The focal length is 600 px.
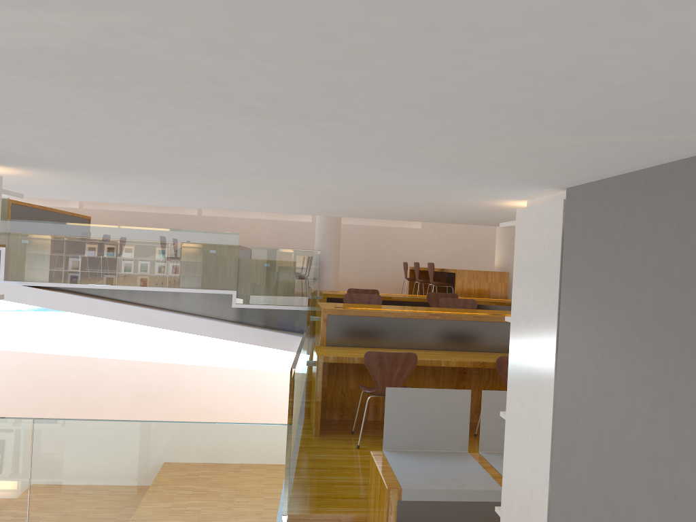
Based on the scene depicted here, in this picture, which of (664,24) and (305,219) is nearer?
(664,24)

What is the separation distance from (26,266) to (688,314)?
7.88m

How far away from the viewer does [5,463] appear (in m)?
2.85

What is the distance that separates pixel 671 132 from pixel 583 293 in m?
0.64

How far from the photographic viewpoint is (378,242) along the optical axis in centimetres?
1197

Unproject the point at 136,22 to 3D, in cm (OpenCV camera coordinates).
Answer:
(-22, -25, 63)

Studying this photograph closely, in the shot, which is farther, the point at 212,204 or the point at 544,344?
the point at 212,204

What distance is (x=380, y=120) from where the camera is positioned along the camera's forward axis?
100cm

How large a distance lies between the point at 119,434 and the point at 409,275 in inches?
351

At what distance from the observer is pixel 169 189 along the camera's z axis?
2.25m

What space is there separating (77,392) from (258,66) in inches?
475

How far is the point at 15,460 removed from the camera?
2857 mm

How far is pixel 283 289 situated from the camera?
319 inches

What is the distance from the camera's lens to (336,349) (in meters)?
4.86

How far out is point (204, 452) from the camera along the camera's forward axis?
2.95 metres

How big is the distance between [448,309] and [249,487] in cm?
316

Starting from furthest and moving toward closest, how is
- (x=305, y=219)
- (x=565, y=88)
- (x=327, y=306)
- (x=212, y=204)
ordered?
1. (x=305, y=219)
2. (x=327, y=306)
3. (x=212, y=204)
4. (x=565, y=88)

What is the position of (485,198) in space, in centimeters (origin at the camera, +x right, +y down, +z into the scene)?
(46, -21, 200)

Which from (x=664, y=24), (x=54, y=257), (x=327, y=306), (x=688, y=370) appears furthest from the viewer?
(x=54, y=257)

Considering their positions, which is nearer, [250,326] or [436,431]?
[436,431]

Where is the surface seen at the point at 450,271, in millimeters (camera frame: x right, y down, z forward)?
(1484, 152, 8685)

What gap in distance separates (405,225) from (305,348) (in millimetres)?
8161

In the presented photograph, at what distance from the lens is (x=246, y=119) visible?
3.42ft
